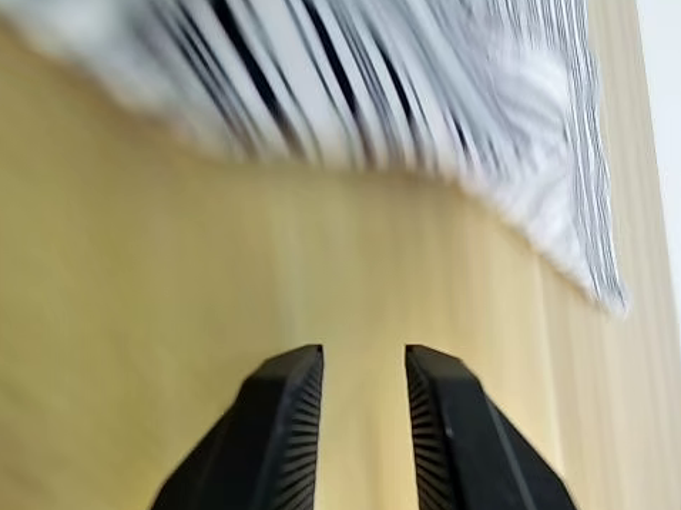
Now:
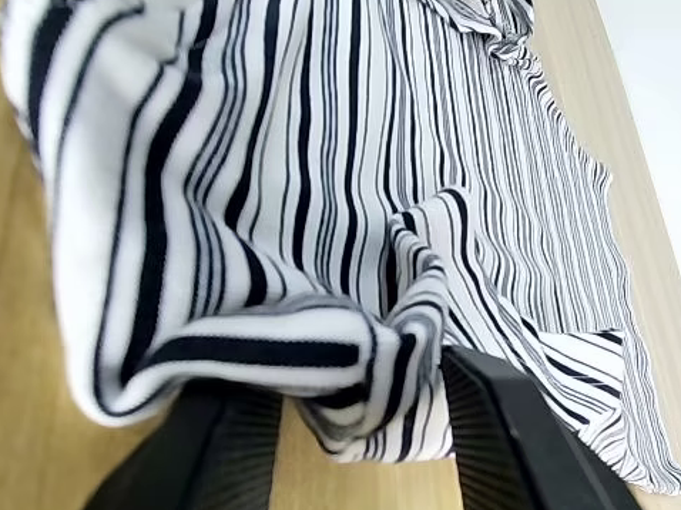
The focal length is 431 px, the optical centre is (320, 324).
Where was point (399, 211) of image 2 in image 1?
out of view
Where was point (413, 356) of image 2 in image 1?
moved
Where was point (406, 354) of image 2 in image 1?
moved
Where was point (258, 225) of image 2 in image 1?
out of view
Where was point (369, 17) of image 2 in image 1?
out of view
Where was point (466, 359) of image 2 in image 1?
on the gripper
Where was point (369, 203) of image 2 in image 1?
out of view
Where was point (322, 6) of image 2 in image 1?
out of view
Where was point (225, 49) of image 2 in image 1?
out of view
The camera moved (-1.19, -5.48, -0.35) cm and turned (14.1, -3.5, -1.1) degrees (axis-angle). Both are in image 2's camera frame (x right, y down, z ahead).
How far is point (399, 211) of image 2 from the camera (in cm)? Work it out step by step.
Same point in image 1: out of view, so can't triangulate
Depth by eye ≈ 15.9 cm
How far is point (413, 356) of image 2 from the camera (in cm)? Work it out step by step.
Same point in image 1: it moved, so can't triangulate
Depth by eye ≈ 8.3 cm
